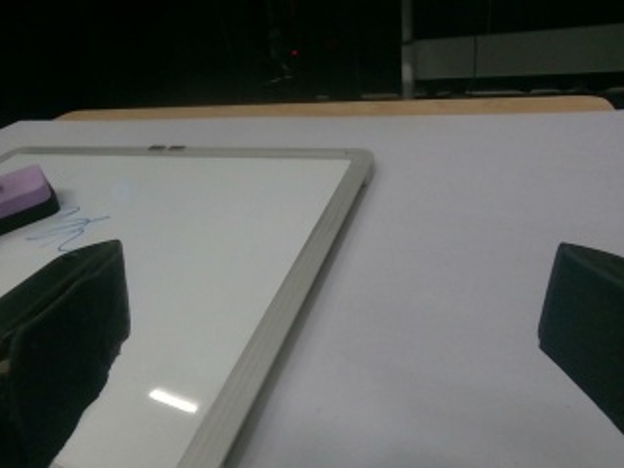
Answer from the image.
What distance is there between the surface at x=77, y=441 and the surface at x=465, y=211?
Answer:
I'd say 247 mm.
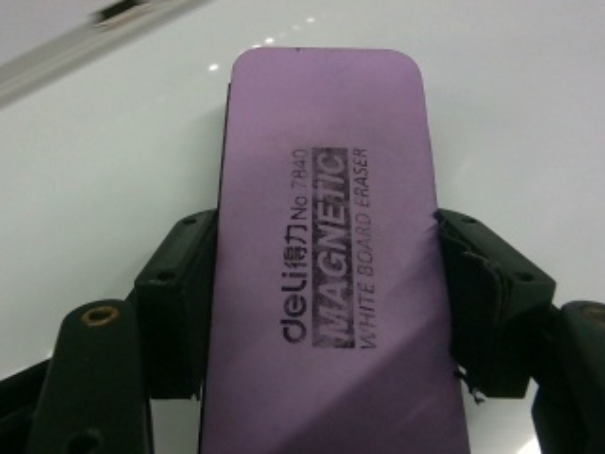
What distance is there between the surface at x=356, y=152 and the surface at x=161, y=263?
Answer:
I'd say 49 mm.
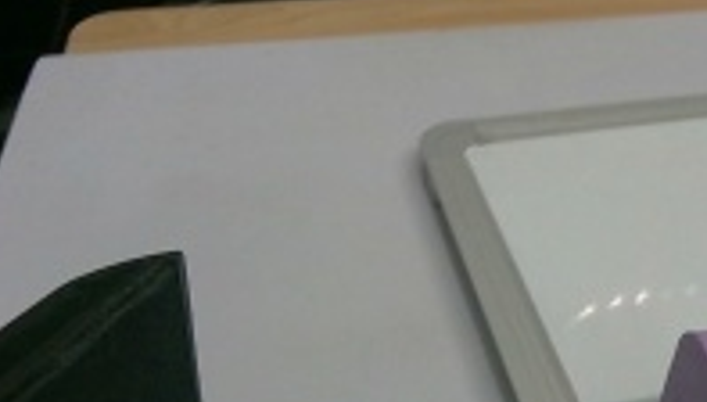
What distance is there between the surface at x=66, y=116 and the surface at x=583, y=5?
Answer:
I'd say 296 mm.
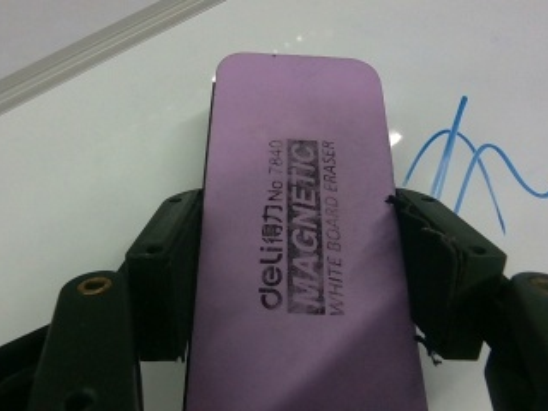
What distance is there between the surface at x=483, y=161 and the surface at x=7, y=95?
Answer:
I'd say 191 mm.
